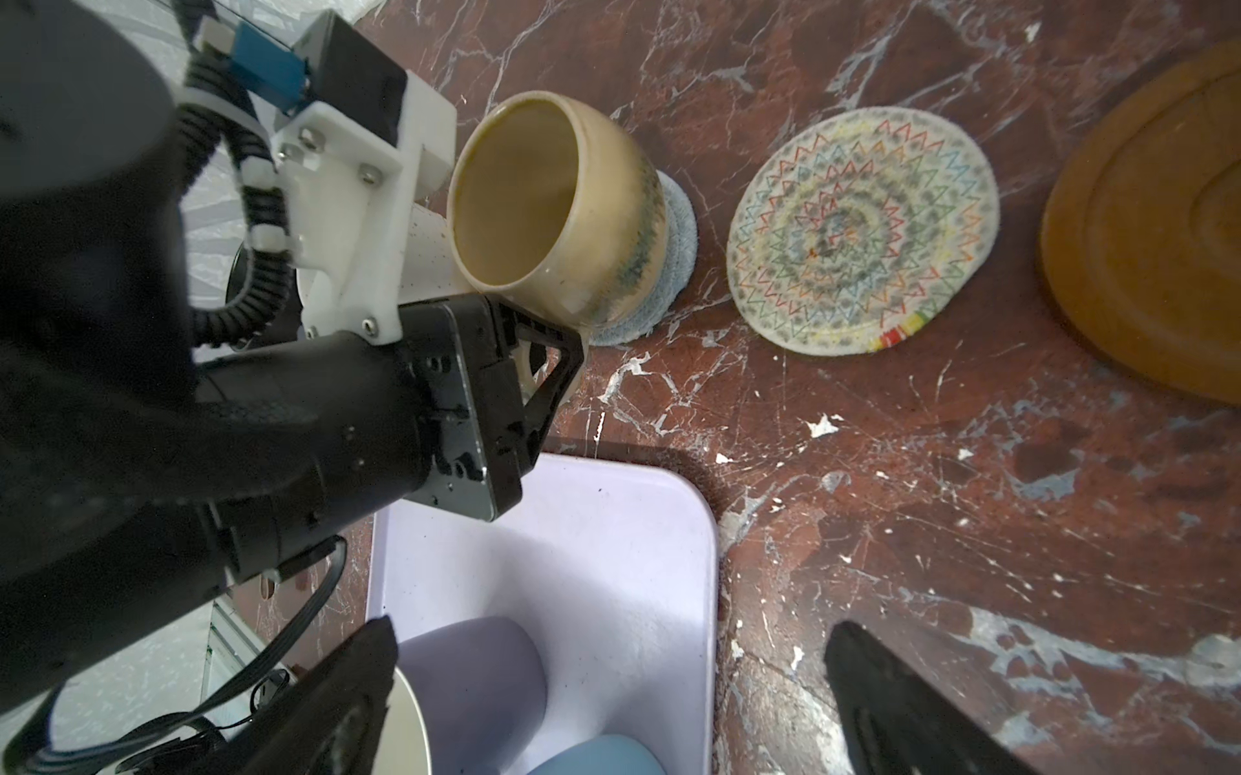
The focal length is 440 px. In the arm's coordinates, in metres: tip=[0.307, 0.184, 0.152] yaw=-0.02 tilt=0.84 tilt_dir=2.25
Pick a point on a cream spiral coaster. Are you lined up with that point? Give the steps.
Cream spiral coaster: pixel (863, 228)
Spot straight below the gripper: (773, 535)
Offset right in the image ≈ 0.048 m
Offset up in the image ≈ 0.129 m
Image right, in the arm's axes = (cos(yaw), sin(yaw)) = (cos(-0.02), sin(-0.02)) = (1.000, -0.020)
Image up, in the arm's axes = (-sin(yaw), cos(yaw)) = (0.020, 1.000)
Move = offset right × image right + offset up × image up = 0.048 × (1.000, -0.020) + 0.129 × (0.020, 1.000) = (0.051, 0.128) m
Target = tip + move = (0.307, 0.184) + (0.051, 0.128) = (0.358, 0.312) m
Distance to move = √(0.051² + 0.128²) = 0.138 m
Lined up (within 0.02 m)? 0.138 ≥ 0.02, so no
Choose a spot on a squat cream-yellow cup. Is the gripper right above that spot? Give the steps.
Squat cream-yellow cup: pixel (571, 221)
Spot straight below the gripper: (773, 535)
Offset right in the image ≈ -0.046 m
Offset up in the image ≈ 0.124 m
Image right, in the arm's axes = (cos(yaw), sin(yaw)) = (cos(-0.02), sin(-0.02)) = (1.000, -0.020)
Image up, in the arm's axes = (-sin(yaw), cos(yaw)) = (0.020, 1.000)
Move = offset right × image right + offset up × image up = -0.046 × (1.000, -0.020) + 0.124 × (0.020, 1.000) = (-0.044, 0.125) m
Target = tip + move = (0.307, 0.184) + (-0.044, 0.125) = (0.263, 0.309) m
Distance to move = √((-0.044)² + 0.125²) = 0.133 m
Lined up (within 0.02 m)? 0.133 ≥ 0.02, so no
